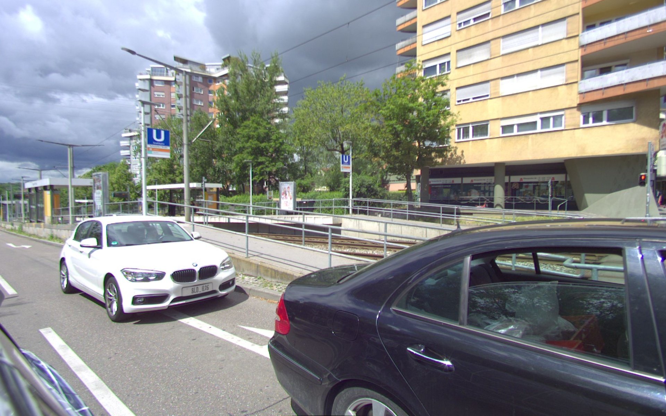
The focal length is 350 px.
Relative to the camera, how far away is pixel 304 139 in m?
36.5

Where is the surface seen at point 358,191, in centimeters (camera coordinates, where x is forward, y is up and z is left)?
(3041, 133, -272)

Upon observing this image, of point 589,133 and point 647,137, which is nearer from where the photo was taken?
point 647,137

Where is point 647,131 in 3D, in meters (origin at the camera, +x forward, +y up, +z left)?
(18.99, 4.02, -17.54)

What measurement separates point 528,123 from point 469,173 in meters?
6.86

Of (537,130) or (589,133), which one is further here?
(537,130)

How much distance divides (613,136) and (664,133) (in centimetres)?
212

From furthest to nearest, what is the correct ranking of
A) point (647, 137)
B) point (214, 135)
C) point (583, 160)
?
point (214, 135) > point (583, 160) > point (647, 137)

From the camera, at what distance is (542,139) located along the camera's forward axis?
2246 cm

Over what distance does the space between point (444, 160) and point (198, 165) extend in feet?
129

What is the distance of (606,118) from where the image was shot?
20311mm

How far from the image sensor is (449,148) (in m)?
26.0

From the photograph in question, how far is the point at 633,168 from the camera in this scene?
66.9 feet

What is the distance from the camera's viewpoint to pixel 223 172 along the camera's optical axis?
52.4 meters

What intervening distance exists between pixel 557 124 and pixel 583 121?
135 cm

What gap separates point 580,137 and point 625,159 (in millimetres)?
2800

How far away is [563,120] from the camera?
2177 cm

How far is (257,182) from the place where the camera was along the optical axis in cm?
4932

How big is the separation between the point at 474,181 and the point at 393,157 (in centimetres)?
895

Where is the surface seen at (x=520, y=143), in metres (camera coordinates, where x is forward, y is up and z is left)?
(23.42, 4.19, -13.03)

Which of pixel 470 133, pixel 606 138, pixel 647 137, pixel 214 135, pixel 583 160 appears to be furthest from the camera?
pixel 214 135

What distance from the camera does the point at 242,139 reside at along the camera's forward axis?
175ft

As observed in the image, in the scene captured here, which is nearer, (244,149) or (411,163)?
(411,163)
